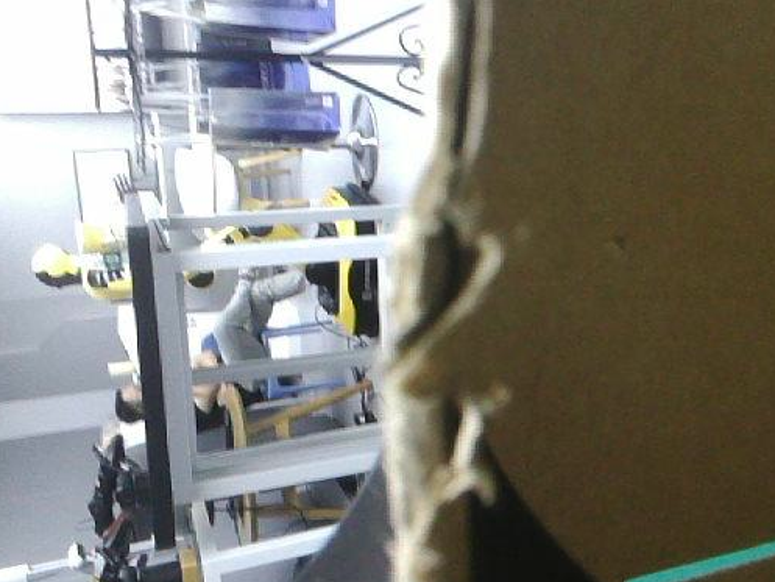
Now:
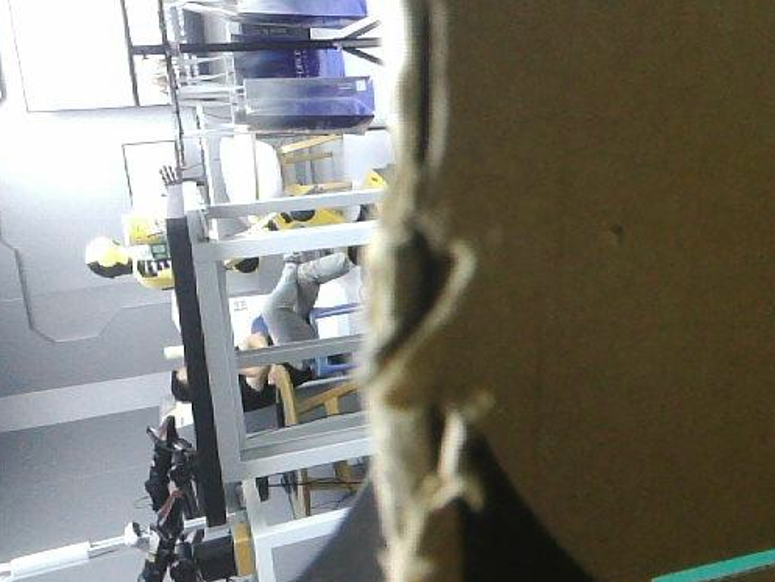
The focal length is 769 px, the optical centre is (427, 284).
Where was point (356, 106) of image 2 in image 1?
[322, 122]
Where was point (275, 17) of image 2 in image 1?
[242, 28]
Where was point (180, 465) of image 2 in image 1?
[126, 487]
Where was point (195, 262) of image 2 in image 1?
[155, 272]
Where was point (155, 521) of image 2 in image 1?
[100, 544]
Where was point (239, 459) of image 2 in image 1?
[190, 480]
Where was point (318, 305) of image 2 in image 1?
[271, 324]
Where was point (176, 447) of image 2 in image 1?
[123, 467]
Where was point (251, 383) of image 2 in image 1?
[200, 403]
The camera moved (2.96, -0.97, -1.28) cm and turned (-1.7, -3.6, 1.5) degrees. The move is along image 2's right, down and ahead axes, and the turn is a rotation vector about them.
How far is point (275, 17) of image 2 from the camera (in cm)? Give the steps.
Match in image 1: (242, 28)
Lens distortion: small
With the camera's turn undone = (242, 28) rotated by (1.7, 3.6, -1.5) degrees = (284, 10)
Parallax in x = 284 - 275 = 9 px, too small to triangulate
Depth ~ 205.4 cm
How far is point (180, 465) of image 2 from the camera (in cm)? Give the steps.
Match in image 1: (126, 487)
Lens distortion: small
With the camera's turn undone = (126, 487) rotated by (1.7, 3.6, -1.5) degrees = (187, 466)
Parallax in x = 187 - 180 = 7 px, too small to triangulate
Depth ~ 223.0 cm
